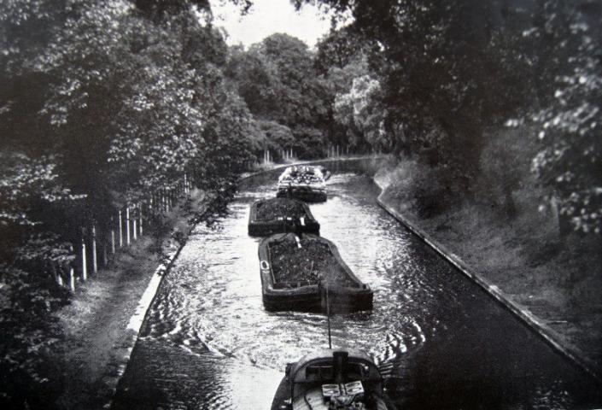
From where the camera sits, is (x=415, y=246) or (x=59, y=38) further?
(x=415, y=246)

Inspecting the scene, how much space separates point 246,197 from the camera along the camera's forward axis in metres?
29.9

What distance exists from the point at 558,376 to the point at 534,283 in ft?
12.8

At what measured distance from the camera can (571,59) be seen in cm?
649

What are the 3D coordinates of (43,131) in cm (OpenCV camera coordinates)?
(-435, -123, 1027)

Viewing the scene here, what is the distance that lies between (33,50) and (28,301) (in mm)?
4356

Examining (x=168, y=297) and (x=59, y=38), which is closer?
(x=59, y=38)

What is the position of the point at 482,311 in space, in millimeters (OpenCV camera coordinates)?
(3521, 2058, 11781)

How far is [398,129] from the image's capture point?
70.7ft

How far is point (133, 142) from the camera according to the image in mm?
12297

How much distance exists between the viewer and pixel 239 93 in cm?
4234

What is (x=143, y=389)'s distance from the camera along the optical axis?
27.8 feet

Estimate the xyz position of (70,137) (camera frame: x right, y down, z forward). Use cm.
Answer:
(-412, -120, 1088)

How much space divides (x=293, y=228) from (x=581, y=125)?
1202 centimetres

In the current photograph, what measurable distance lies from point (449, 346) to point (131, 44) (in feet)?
42.2

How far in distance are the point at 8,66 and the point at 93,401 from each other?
537 cm

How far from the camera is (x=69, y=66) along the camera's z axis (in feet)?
34.7

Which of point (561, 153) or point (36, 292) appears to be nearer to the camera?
point (561, 153)

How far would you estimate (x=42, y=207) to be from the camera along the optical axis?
944cm

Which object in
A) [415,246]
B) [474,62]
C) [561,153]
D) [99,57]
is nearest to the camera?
[561,153]

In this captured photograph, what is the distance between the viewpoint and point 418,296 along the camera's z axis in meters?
13.0

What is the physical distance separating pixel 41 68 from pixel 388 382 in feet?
24.2

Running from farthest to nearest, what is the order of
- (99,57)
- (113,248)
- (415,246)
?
(415,246)
(113,248)
(99,57)
